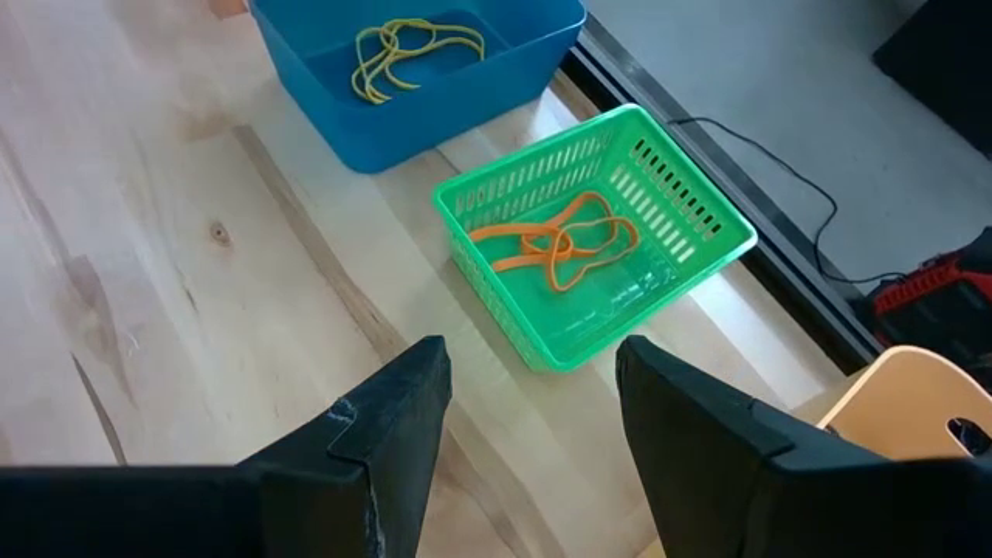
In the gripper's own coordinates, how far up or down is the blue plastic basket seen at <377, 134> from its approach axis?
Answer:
up by 30 mm
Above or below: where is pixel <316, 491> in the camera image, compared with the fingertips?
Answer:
below
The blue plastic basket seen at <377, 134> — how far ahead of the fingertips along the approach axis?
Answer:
198 mm
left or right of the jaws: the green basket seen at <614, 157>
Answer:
right
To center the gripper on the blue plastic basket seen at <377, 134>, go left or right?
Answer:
left
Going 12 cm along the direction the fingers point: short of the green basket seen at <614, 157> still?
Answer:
yep
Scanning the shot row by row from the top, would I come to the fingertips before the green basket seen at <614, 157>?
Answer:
nope
